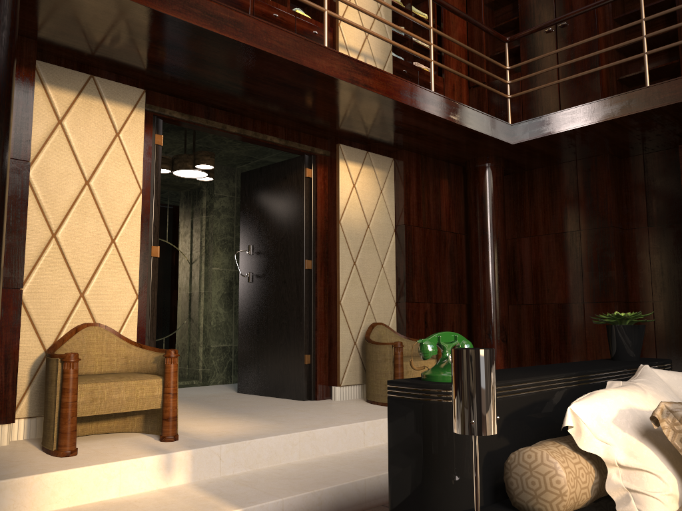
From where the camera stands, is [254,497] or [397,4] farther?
[397,4]

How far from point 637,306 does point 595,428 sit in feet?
12.6

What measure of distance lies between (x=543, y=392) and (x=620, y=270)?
139 inches

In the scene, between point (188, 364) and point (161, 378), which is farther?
point (188, 364)

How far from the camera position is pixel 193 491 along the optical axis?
2406 millimetres

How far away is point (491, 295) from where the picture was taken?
4800mm

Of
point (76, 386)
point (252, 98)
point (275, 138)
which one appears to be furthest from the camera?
point (275, 138)

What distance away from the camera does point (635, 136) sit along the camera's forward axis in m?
4.43

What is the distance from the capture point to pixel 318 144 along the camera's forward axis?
440 cm

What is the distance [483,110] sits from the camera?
5.56 metres

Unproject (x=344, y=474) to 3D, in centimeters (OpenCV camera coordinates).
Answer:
(2, 99, 266)

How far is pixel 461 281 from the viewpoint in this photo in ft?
16.7

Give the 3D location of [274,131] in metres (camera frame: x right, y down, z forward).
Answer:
(-0.47, -0.87, 4.13)

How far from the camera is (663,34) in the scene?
4653 millimetres

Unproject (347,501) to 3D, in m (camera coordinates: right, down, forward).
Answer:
(0.03, 1.05, 2.53)

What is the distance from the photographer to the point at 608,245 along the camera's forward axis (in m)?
4.80

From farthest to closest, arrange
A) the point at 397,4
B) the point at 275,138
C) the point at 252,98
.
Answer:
the point at 397,4 → the point at 275,138 → the point at 252,98

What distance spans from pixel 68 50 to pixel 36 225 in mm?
909

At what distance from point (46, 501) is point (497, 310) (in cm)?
355

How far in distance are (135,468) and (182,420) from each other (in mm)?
973

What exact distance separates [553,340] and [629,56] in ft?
8.22

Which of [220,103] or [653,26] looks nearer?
[220,103]

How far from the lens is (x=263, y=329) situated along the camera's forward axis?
14.8ft
